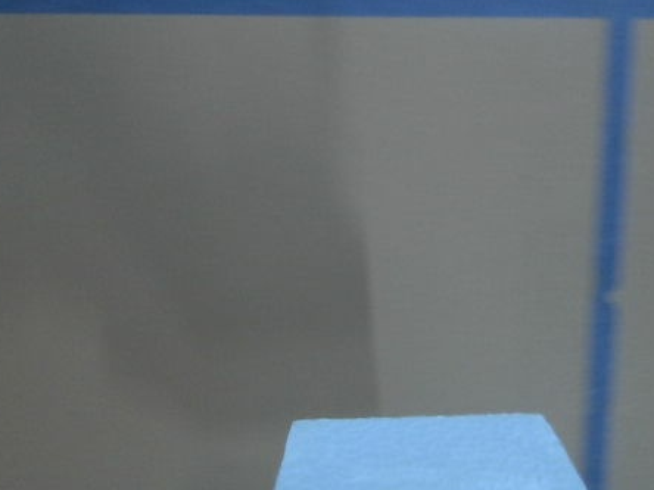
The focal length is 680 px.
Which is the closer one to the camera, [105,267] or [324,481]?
[324,481]

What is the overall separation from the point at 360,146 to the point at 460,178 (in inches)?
1.46

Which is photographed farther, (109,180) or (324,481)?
(109,180)

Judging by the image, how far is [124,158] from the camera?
237 mm

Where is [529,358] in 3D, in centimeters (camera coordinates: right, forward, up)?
(7.3, 24.5, -4.1)

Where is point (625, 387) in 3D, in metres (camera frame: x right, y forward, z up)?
(0.110, 0.247, -0.053)

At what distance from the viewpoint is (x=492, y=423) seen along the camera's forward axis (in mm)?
155

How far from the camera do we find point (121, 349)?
24.5 cm

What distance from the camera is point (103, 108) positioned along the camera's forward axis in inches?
9.24

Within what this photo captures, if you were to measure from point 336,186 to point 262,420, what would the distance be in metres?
0.088

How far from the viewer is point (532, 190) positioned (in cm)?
23.7

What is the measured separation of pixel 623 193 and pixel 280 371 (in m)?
0.138

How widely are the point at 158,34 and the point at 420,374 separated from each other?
14.9 cm

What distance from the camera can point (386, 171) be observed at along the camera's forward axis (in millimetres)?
238

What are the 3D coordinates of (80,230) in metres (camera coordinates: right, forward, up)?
(-0.084, 0.240, 0.005)

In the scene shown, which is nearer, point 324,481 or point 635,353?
point 324,481

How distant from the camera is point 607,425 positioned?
24.8 centimetres

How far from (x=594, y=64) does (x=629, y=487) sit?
157 millimetres

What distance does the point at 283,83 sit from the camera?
234 millimetres

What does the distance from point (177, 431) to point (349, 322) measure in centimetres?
7.2

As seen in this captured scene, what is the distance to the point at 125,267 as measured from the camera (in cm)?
24.2
